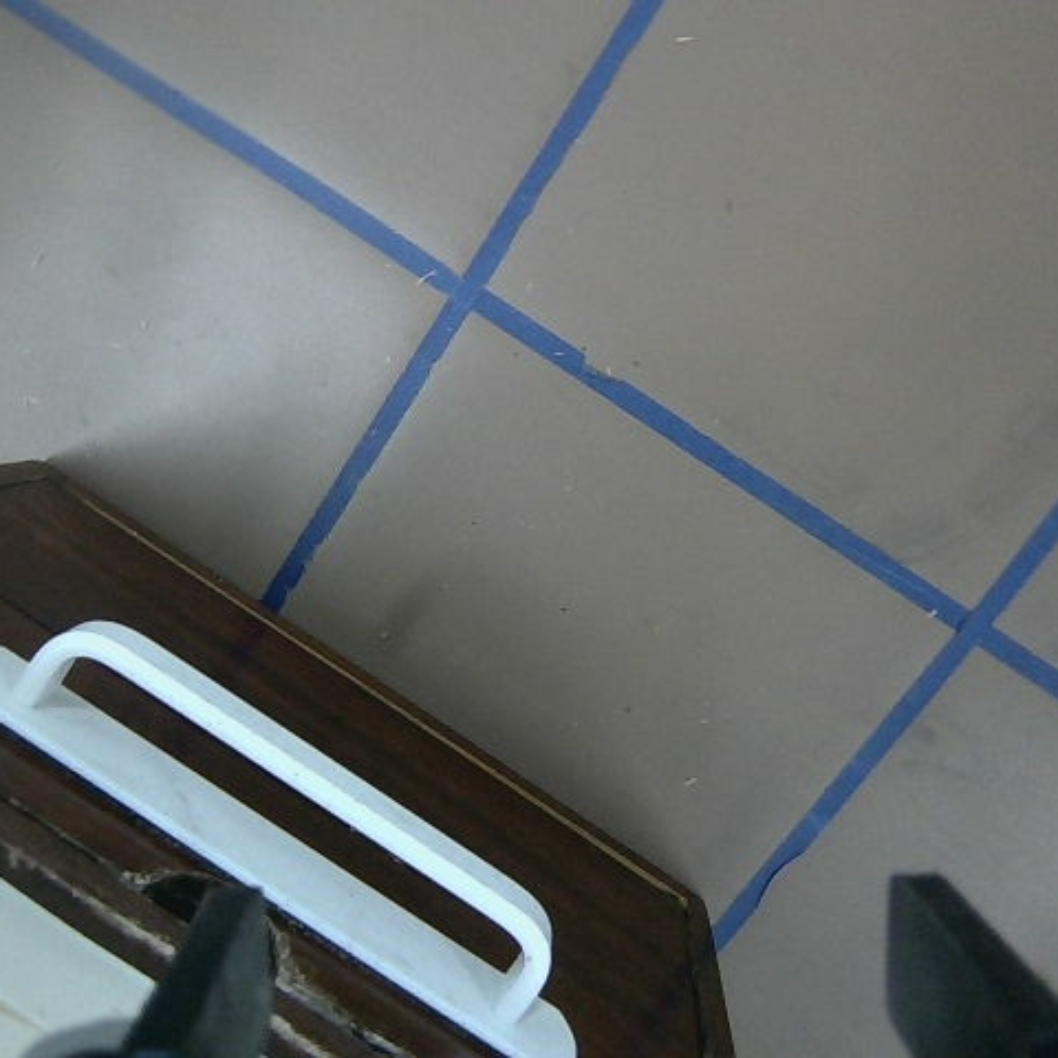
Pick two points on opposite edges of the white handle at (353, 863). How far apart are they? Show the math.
Real size ≈ 16.6 cm
Edge pixels: (35, 654), (541, 988)
Apparent size = sqrt((541 - 35)^2 + (988 - 654)^2) = 606 px
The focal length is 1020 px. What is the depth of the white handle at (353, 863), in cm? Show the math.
Depth = focal length * real size / apparent size = 1020 * 16.6 / 606 = 27.9 cm
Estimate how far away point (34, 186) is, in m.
0.420
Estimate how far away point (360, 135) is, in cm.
40.2
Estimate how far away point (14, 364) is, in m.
0.434
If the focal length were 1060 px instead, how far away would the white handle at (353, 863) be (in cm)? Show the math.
Depth = focal length * real size / apparent size = 1060 * 16.6 / 606 = 29.0 cm
